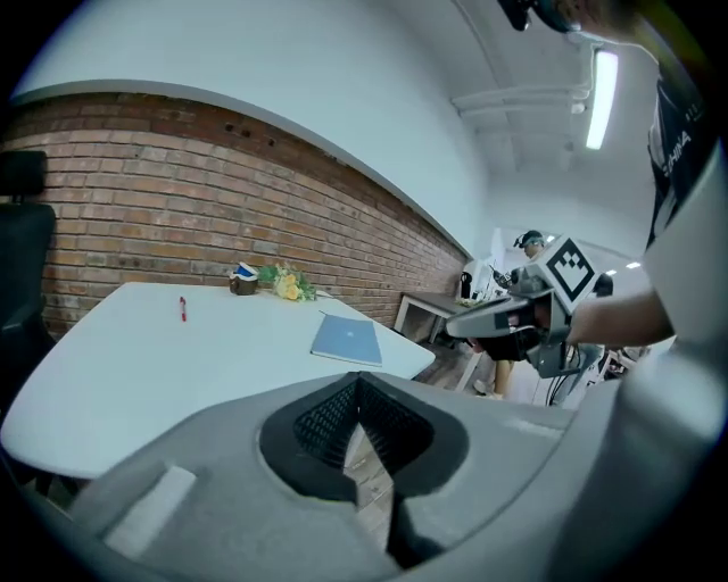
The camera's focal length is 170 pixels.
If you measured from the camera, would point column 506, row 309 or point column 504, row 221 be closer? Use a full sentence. Looking at point column 506, row 309 and point column 504, row 221, the camera sits closer to point column 506, row 309.
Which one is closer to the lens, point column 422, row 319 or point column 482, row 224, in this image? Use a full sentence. Weighing point column 422, row 319 against point column 482, row 224 for camera distance, the nearer is point column 422, row 319.
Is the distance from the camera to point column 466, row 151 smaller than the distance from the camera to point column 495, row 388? Nope
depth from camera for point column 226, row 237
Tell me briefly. Point column 226, row 237 sits 1.9 feet from the camera.
